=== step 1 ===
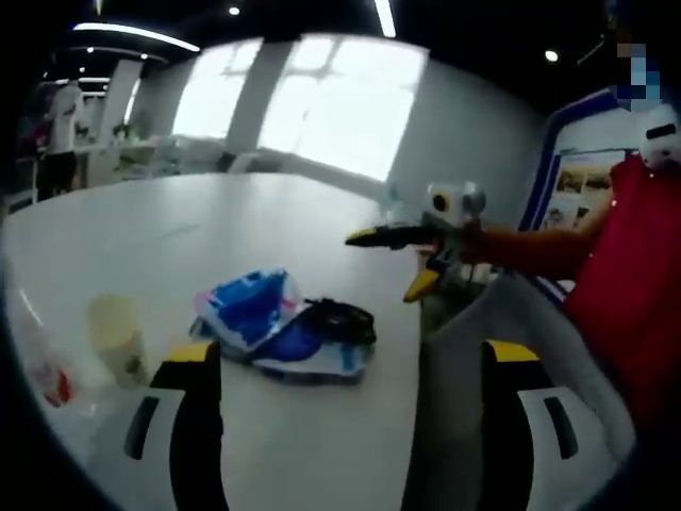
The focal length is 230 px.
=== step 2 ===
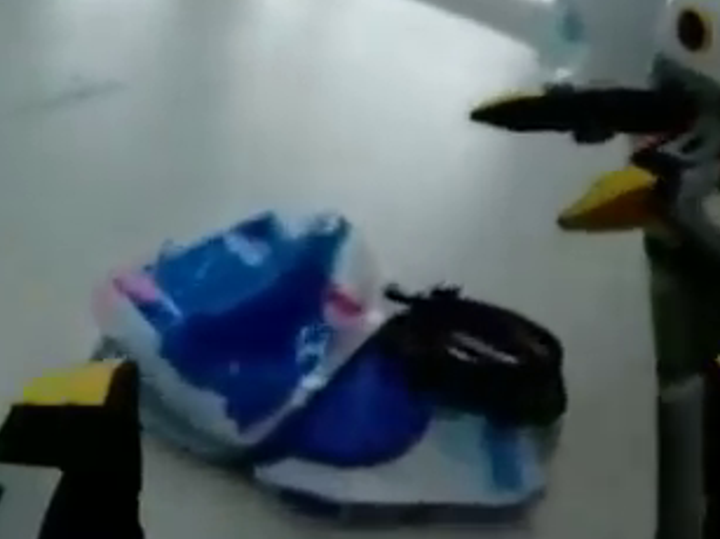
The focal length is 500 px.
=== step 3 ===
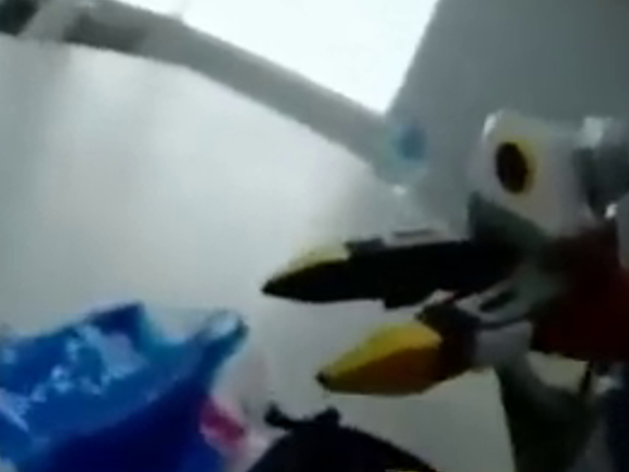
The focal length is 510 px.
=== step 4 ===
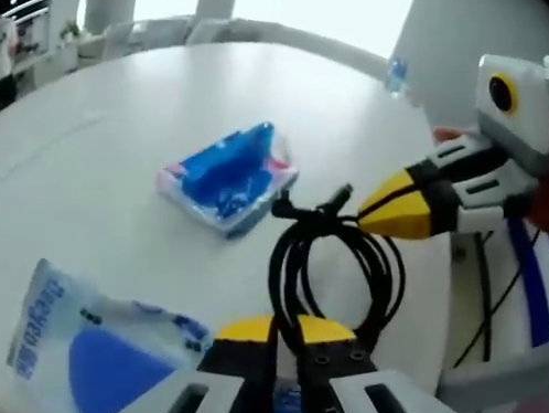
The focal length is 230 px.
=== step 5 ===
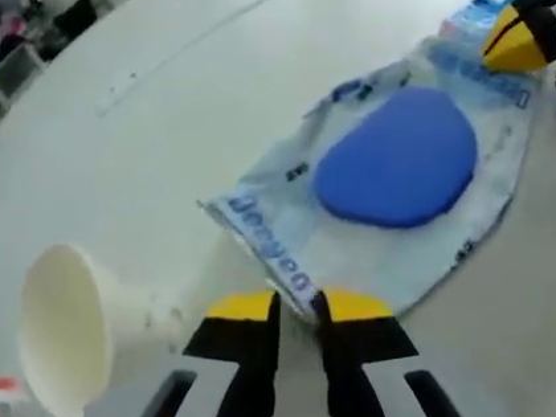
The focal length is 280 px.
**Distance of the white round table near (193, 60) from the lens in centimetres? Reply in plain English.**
I'd estimate 26.4 centimetres.

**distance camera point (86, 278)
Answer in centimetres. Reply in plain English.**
Looks like 8.1 centimetres.

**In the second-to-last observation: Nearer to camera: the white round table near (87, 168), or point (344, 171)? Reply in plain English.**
The closer one is the white round table near (87, 168).

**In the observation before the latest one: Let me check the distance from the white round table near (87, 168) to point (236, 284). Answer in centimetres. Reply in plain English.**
Looks like 23.4 centimetres.

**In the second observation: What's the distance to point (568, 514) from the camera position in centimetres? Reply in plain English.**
22.4 centimetres, roughly.

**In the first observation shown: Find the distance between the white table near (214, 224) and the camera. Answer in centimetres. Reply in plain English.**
The depth is 52.4 centimetres.

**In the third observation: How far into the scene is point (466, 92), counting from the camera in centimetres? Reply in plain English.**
Roughly 223.1 centimetres from the viewpoint.

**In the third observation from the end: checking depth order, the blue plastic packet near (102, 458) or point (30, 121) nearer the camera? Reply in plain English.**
Looks like the blue plastic packet near (102, 458).

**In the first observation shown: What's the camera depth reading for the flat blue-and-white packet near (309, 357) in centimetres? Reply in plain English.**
Roughly 25.4 centimetres.

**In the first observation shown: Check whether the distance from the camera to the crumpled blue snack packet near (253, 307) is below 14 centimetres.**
No.

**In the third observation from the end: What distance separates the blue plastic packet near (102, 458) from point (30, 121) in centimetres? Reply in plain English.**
Around 50.9 centimetres.

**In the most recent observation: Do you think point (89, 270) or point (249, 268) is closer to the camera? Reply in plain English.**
Going with point (89, 270).

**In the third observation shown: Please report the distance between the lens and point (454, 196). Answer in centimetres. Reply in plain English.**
The camera is 232.6 centimetres from point (454, 196).

